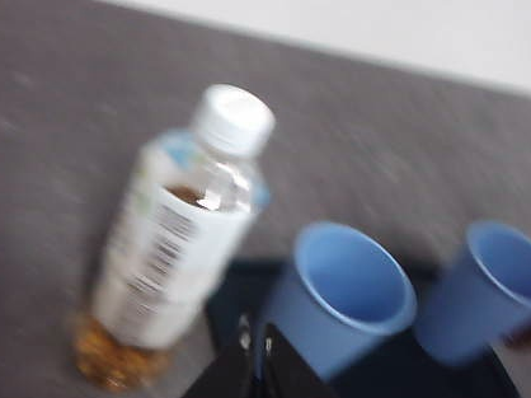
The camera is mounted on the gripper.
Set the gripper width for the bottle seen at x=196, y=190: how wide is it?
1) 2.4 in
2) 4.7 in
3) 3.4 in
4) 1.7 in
1
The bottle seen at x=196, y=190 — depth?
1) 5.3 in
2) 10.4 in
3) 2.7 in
2
